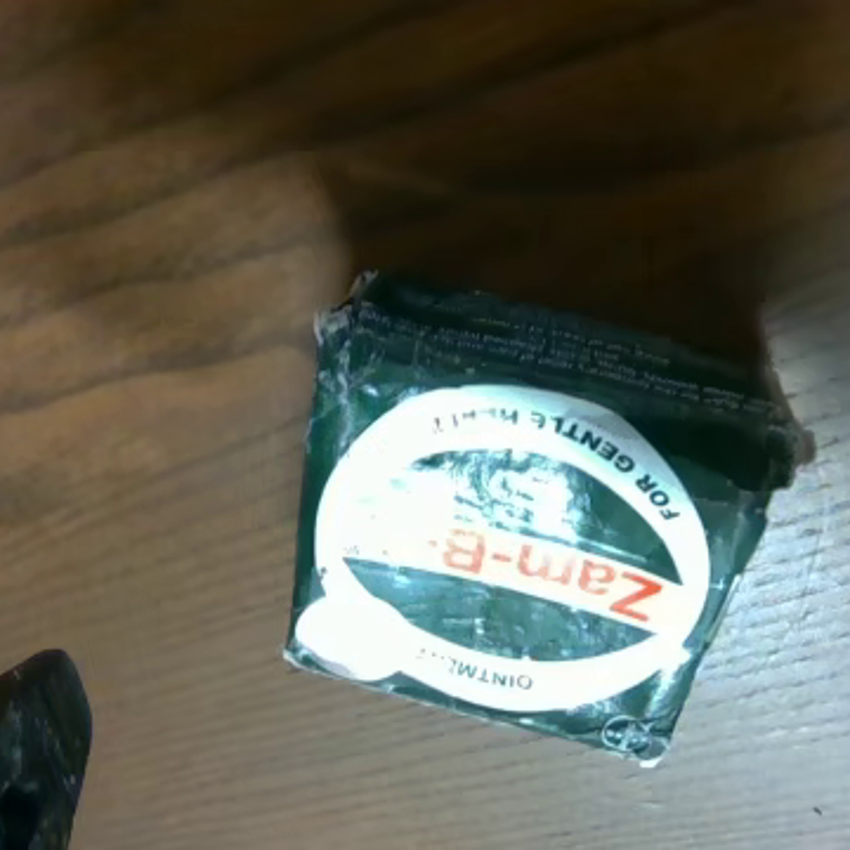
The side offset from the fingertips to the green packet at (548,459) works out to 0.5in right.
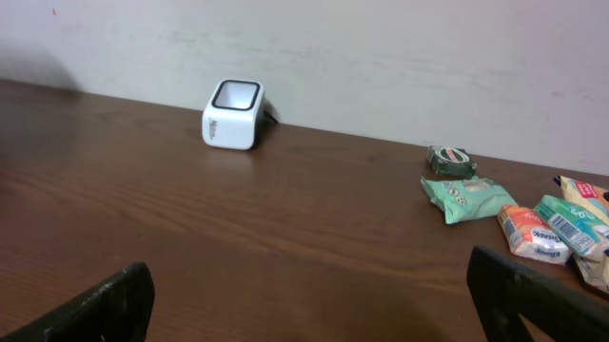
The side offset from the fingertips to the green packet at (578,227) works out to 11.6in right.
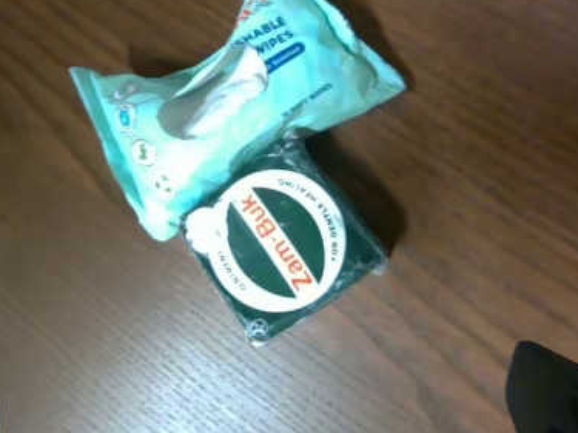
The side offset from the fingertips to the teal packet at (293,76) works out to 0.8in right.
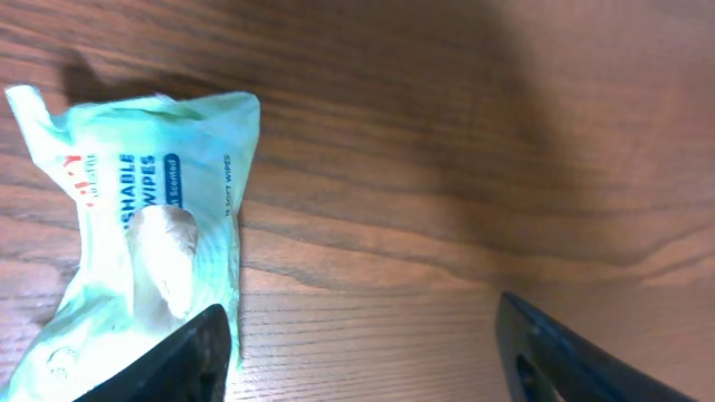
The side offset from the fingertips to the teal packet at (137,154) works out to 2.7in left.
